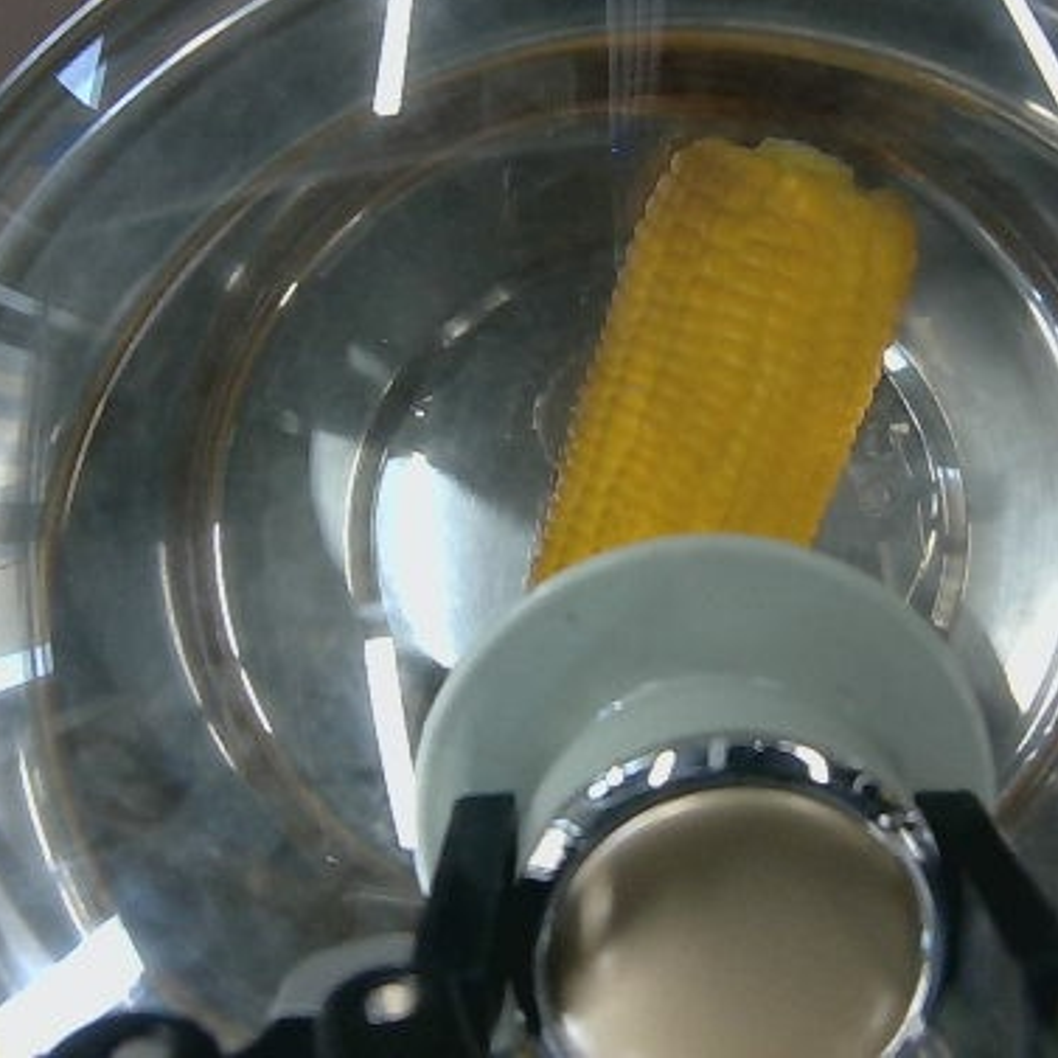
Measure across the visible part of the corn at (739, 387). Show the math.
Physical span: about 4.9 cm
Edge pixels: (598, 340), (859, 427)
Apparent span = sqrt((859 - 598)^2 + (427 - 340)^2) = 275 px
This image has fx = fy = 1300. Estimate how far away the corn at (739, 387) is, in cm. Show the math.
Depth = focal length * physical span / apparent span = 1300 * 4.9 / 275 = 23.2 cm
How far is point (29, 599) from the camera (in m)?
0.201
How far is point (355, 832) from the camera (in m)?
0.268
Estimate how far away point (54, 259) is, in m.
0.180
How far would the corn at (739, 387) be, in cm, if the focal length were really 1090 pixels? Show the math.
Depth = focal length * physical span / apparent span = 1090 * 4.9 / 275 = 19.4 cm
